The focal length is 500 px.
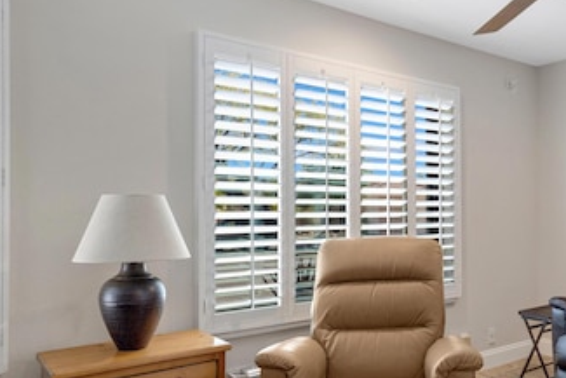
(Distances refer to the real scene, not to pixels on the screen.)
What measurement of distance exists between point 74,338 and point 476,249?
288 centimetres

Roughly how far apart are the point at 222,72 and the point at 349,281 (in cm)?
135

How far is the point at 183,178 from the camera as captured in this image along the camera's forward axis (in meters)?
2.85

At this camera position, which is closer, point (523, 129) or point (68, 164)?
point (68, 164)

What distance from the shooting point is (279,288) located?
300cm

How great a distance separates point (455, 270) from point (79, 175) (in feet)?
8.65

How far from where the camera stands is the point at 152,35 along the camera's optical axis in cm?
283

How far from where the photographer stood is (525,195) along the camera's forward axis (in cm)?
424

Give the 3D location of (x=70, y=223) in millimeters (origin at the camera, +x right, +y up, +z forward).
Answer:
(-955, -173, 2580)

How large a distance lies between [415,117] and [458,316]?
5.23 ft

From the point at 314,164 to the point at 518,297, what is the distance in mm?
2371

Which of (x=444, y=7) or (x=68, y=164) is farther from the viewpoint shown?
(x=444, y=7)

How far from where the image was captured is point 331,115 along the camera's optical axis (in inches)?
129

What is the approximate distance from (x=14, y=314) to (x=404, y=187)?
2392 millimetres

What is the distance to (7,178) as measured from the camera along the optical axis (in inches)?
94.3

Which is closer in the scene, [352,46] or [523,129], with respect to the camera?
[352,46]

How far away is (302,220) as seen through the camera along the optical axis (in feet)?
10.2

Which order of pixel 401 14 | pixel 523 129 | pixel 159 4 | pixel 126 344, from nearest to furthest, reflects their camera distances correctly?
pixel 126 344
pixel 159 4
pixel 401 14
pixel 523 129

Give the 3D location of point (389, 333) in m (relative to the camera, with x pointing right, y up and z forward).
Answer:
(0.54, -0.73, 2.44)

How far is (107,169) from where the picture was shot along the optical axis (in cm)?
268

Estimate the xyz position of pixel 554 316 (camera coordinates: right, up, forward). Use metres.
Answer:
(1.78, -0.83, 2.97)

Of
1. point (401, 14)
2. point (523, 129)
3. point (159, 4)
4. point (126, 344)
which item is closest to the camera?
point (126, 344)

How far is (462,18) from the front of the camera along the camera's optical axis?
339 cm
